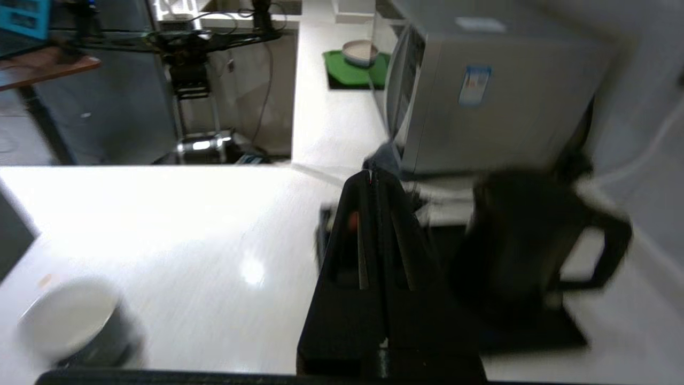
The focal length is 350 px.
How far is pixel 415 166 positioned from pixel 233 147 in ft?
3.867

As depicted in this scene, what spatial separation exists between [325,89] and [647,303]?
85.9cm

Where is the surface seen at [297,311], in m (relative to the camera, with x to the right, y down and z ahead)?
(-0.064, 0.160, 0.472)

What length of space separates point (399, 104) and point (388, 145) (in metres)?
0.093

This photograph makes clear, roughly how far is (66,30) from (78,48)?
0.227ft

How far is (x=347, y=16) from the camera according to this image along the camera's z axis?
1533mm

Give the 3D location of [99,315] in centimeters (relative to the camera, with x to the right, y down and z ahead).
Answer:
(-26.1, 12.9, 36.4)

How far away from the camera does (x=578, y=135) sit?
0.675 m

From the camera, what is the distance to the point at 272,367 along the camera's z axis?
0.416m

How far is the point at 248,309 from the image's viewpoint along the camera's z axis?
471mm

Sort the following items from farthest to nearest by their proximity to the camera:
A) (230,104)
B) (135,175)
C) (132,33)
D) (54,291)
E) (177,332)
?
(230,104), (132,33), (135,175), (177,332), (54,291)

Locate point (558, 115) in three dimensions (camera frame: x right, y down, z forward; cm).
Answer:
(39.5, -14.5, 63.0)

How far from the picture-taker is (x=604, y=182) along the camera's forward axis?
2.178ft

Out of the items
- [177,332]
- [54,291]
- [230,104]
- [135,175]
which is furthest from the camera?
[230,104]

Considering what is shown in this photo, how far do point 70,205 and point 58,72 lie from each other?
89.2 cm

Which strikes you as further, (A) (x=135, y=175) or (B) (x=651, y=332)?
(A) (x=135, y=175)

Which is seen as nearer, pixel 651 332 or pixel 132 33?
pixel 651 332

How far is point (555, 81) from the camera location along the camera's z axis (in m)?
0.590

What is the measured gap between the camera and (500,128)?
64.4cm

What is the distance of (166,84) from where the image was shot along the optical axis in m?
1.358

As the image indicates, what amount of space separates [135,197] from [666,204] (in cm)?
91.7

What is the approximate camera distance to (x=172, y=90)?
1361 mm

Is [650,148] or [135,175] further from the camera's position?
[135,175]
